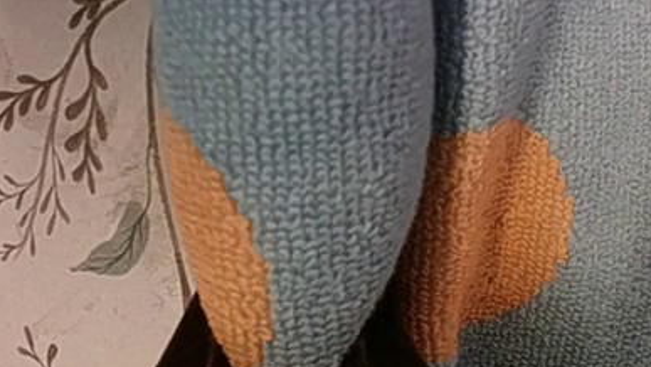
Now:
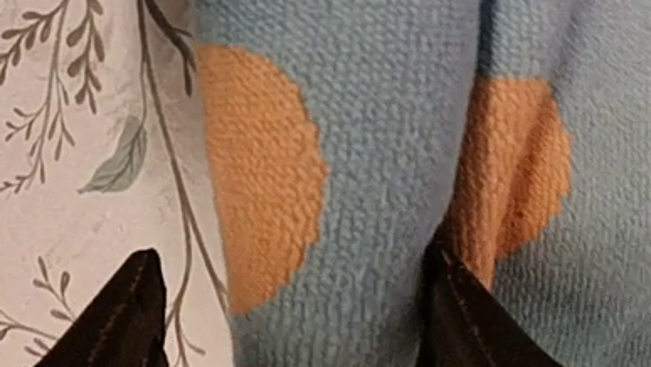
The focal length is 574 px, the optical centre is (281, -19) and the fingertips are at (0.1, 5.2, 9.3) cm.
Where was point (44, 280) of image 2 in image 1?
[30, 349]
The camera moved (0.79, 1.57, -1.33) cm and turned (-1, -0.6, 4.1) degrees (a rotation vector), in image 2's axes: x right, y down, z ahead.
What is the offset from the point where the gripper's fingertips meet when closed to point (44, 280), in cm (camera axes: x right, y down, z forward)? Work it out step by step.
Match in image 1: (30, 349)
Lens distortion: too large to triangulate
Depth ≈ 13.4 cm
Right of the camera ≈ -6.5 cm
Down from the camera ≈ 8.2 cm
From the fingertips = (right, down, depth) - fingertips = (-6.5, 8.2, 13.4) - (0.1, 5.2, 9.3) = (-6.6, 3.0, 4.1) cm
If I closed now, would that point be between the fingertips? no
